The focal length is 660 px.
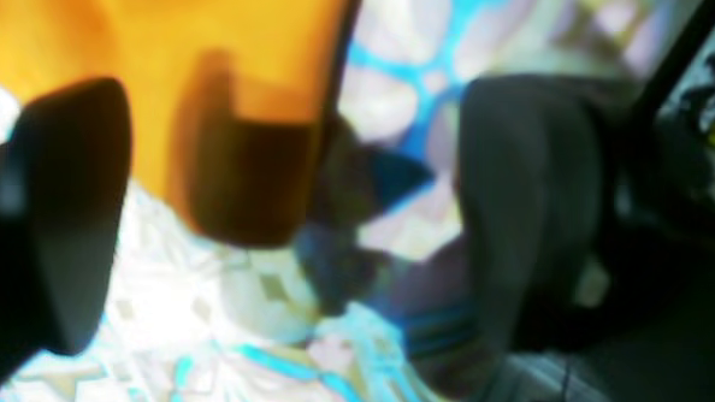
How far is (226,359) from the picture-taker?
17.8cm

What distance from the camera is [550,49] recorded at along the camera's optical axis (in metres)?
0.11

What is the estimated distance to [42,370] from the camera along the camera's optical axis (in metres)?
0.24

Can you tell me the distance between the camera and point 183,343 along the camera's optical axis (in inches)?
7.39

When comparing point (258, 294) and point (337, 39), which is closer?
point (337, 39)

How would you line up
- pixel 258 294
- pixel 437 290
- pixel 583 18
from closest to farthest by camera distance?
pixel 583 18 → pixel 437 290 → pixel 258 294

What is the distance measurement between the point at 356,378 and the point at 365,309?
0.79 inches

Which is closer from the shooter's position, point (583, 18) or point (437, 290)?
point (583, 18)

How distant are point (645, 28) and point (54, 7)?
0.437ft

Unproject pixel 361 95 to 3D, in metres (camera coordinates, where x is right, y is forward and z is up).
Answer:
(0.001, 0.128, 0.021)

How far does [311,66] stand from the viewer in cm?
12.8

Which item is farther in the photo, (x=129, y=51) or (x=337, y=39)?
(x=129, y=51)

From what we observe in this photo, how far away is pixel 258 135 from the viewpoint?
0.14 meters

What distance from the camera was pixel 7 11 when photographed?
0.546 feet

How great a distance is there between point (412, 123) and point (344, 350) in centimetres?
5.9

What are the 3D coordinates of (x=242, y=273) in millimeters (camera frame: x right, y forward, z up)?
(-29, 162, -18)

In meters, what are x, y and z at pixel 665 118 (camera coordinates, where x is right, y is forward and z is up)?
(0.357, 0.781, 0.098)

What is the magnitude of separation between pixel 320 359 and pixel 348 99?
0.07 metres

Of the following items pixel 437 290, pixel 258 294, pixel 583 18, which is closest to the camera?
pixel 583 18

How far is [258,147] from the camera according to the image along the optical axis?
141mm

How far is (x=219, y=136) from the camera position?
14.5 centimetres

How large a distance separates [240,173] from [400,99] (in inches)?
1.71

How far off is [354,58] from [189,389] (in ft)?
0.39
